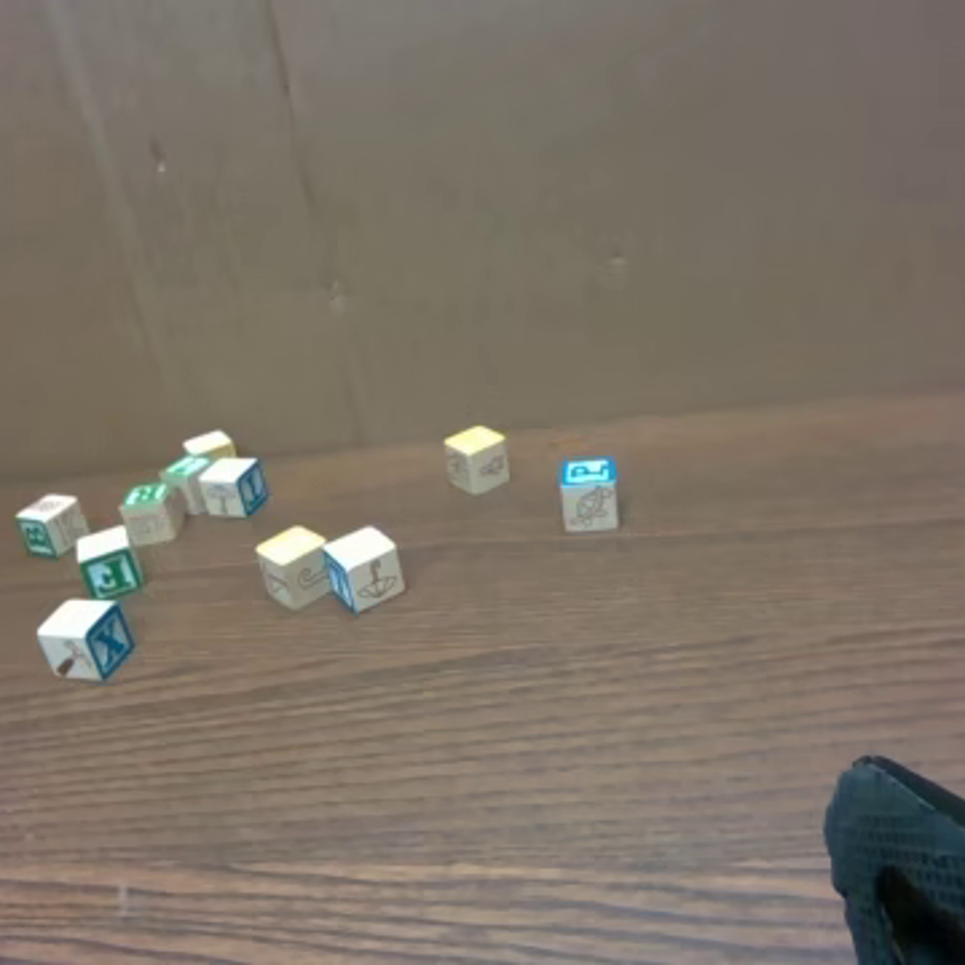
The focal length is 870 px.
To push the small letter cube @ (x=290, y=553) toward the gripper, which side of it should your hand go on, right or left, as seen from the camera?
Left
Is the small letter cube @ (x=290, y=553) closest to the left or right edge of the photo?
Left
